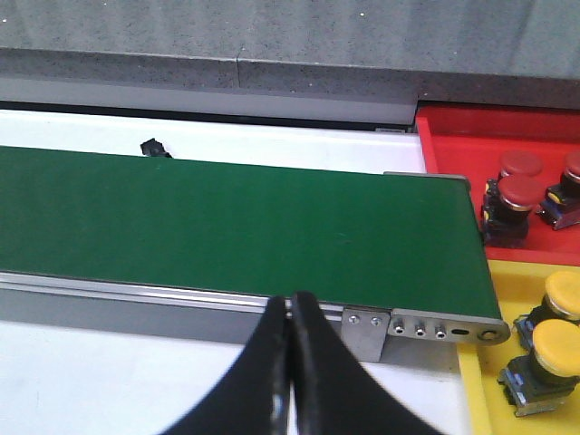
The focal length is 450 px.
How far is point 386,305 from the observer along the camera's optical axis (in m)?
0.315

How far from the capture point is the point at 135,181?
0.411m

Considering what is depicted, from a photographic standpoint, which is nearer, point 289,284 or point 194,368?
point 289,284

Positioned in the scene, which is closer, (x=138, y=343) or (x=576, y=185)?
(x=138, y=343)

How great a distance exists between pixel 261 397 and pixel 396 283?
27.5cm

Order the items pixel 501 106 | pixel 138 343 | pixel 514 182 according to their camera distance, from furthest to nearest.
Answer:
pixel 501 106 → pixel 514 182 → pixel 138 343

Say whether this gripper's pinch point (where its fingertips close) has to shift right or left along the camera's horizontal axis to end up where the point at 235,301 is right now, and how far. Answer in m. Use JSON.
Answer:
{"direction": "left", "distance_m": 0.041}

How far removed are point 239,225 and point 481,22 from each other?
1.546 feet

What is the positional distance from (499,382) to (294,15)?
0.518 m

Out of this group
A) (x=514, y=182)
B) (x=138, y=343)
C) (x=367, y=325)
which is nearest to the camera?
(x=367, y=325)

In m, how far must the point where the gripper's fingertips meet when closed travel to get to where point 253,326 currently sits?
0.240

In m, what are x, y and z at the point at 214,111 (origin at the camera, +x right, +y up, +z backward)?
(-0.099, 0.130, -0.607)

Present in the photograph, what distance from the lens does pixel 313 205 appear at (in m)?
0.390

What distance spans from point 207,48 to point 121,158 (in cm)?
20.0

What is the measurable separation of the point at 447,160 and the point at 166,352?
385mm

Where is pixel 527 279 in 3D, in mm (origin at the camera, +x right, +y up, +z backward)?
(207, -62, -387)

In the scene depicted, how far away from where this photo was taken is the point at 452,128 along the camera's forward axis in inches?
22.46

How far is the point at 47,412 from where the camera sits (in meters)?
0.332

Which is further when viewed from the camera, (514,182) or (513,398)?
(514,182)

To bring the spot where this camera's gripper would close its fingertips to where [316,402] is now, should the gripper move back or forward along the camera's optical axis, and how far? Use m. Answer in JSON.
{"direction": "back", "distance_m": 0.049}

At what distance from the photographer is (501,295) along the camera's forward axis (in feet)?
1.300

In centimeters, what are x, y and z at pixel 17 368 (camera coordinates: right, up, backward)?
(-21.4, -12.8, -35.7)

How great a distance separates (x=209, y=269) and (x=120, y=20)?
442 millimetres

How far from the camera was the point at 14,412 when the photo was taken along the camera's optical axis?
0.332 metres

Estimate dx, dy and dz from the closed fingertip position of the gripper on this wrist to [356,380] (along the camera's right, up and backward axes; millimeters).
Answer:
(8, 4, 43)

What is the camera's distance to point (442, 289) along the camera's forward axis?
1.066 ft

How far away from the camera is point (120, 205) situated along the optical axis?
388 millimetres
